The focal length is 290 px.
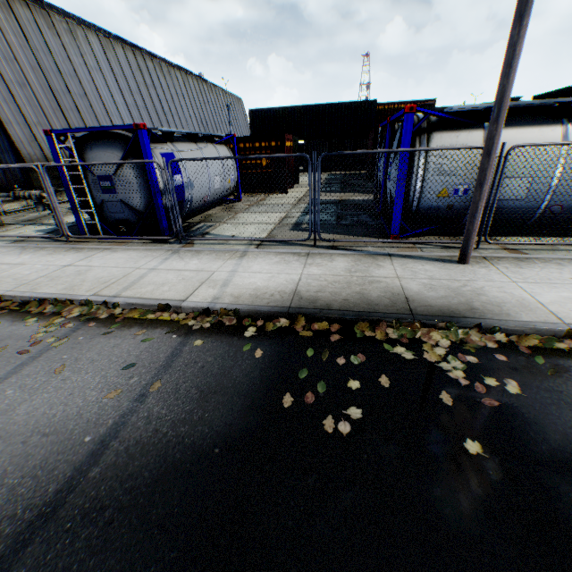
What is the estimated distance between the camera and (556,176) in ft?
20.9

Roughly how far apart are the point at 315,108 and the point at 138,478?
31.1 metres

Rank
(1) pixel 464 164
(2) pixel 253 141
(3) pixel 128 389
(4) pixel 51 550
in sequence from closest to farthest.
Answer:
(4) pixel 51 550, (3) pixel 128 389, (1) pixel 464 164, (2) pixel 253 141

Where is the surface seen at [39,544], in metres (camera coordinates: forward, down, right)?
(2.04, 1.85, -1.76)

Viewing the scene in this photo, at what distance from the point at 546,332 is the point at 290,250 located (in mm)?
4949

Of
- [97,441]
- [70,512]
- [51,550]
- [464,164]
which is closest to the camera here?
[51,550]

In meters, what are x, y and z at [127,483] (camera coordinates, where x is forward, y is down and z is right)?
(2.40, 1.66, -1.33)

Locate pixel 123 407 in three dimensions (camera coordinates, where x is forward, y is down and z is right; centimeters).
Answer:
(314, 133, -178)

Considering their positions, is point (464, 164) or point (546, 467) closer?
point (546, 467)

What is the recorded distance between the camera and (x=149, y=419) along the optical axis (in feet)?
9.76

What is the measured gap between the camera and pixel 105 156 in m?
7.80

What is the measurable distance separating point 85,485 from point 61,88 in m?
26.6

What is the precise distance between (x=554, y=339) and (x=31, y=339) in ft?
24.5

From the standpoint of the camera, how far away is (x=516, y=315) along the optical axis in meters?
4.07

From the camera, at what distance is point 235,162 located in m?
13.6

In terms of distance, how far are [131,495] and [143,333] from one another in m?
2.50

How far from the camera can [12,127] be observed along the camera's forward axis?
53.4 ft

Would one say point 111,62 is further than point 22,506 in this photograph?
Yes

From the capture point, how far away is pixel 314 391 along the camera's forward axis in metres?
3.22

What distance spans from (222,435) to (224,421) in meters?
0.16

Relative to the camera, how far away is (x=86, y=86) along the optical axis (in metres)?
21.5

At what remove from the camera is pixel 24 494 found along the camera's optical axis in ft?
7.73

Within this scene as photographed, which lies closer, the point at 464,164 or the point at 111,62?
the point at 464,164
